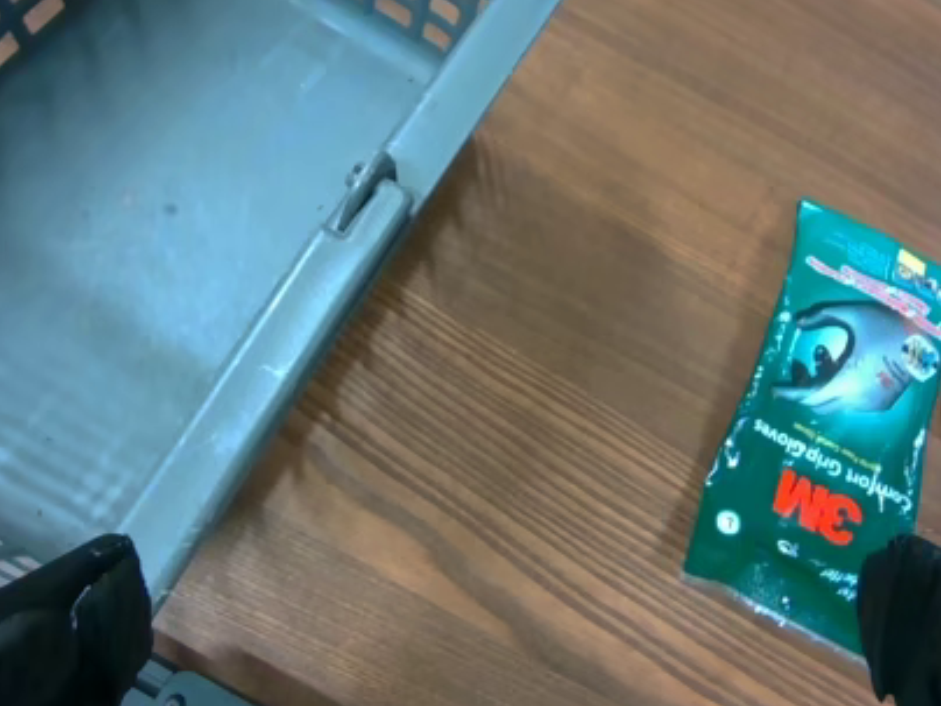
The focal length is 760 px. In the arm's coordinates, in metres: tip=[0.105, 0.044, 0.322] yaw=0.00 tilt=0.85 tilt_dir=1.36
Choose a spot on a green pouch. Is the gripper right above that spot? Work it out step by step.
Green pouch: pixel (816, 474)
Spot straight below the gripper: (362, 593)
Error right in the image ≈ 0.273 m
Error up in the image ≈ 0.073 m
Image right, in the arm's axes = (cos(yaw), sin(yaw)) = (cos(0.00), sin(0.00)) = (1.000, 0.000)
Image up, in the arm's axes = (-sin(yaw), cos(yaw)) = (0.000, 1.000)
Move = error right · image right + error up · image up = 0.273 · (1.000, 0.000) + 0.073 · (0.000, 1.000) = (0.273, 0.073) m
Target = tip + move = (0.105, 0.044) + (0.273, 0.073) = (0.378, 0.117) m
Length of the move = √(0.273² + 0.073²) = 0.283 m
Lined up (within 0.02 m)? 0.283 ≥ 0.02, so no
